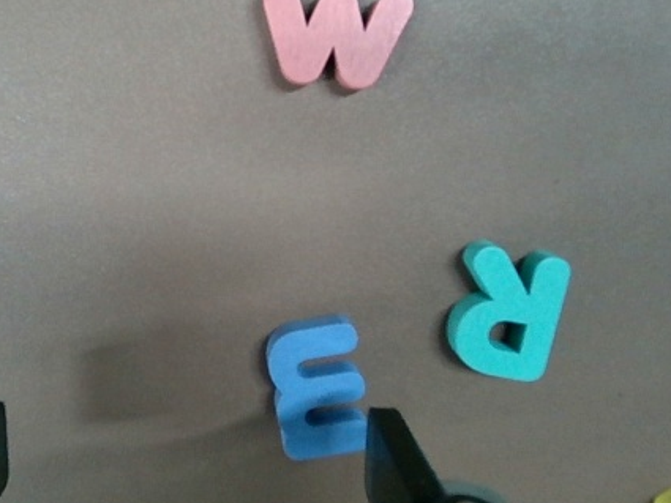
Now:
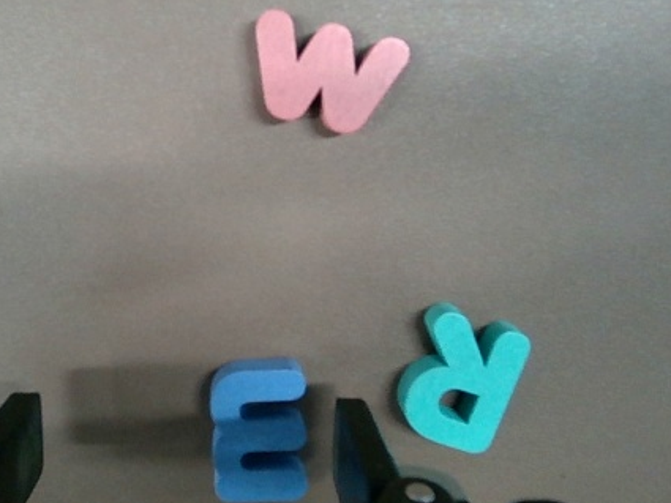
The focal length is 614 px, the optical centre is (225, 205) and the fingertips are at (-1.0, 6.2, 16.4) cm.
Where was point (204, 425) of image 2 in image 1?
[266, 388]
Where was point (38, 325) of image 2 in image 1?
[92, 314]
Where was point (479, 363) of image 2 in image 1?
[522, 293]
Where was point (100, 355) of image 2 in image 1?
[153, 335]
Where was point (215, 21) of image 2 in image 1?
[223, 0]
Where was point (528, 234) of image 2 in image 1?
[552, 162]
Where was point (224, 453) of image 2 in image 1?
[288, 412]
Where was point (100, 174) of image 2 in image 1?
[133, 162]
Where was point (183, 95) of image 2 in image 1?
[202, 75]
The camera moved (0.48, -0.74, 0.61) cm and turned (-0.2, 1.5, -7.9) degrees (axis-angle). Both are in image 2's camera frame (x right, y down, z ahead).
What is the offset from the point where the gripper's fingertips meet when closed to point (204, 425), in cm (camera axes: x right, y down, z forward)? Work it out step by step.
Match in image 1: (266, 388)
Lens distortion: small
With the camera's turn undone = (266, 388) rotated by (0.2, -1.5, 7.9) degrees = (225, 388)
Parallax in y = 388 - 425 = -37 px
Pixels from centre = 388 - 205 = 183 px
Depth = (focal length * move down - pixels from centre * move ahead) / parallax = (614 * (-0.74) - 183 * 0.61) / (-37) = (-454.36 - 111.63) / (-37) = -565.99 / (-37) = 15.3 cm
Right of the camera = (x - centre x) * depth / focal length = (204 - 225) * 15.3 / 614 = -0.5 cm
Down from the camera = (y - centre y) * depth / focal length = (425 - 205) * 15.3 / 614 = 5.5 cm
From the fingertips = (right, down, depth) - fingertips = (-0.5, 5.5, 15.3) - (-1.0, 6.2, 16.4) = (0.5, -0.7, -1.1) cm
Between the fingers? yes
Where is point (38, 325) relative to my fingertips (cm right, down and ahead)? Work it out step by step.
Match in image 1: (92, 314)
Lens distortion: small
With the camera's turn undone = (92, 314) rotated by (0.2, -1.5, 7.9) degrees = (62, 292)
Parallax in y = 292 - 325 = -33 px
Pixels from centre = 292 - 205 = 87 px
Depth = (focal length * move down - pixels from centre * move ahead) / parallax = (614 * (-0.74) - 87 * 0.61) / (-33) = (-454.36 - 53.07) / (-33) = -507.43 / (-33) = 15.4 cm
Right of the camera = (x - centre x) * depth / focal length = (38 - 225) * 15.4 / 614 = -4.7 cm
Down from the camera = (y - centre y) * depth / focal length = (325 - 205) * 15.4 / 614 = 3.0 cm
From the fingertips = (right, down, depth) - fingertips = (-4.7, 3.0, 15.4) - (-1.0, 6.2, 16.4) = (-3.7, -3.2, -1.0) cm
Between the fingers? no
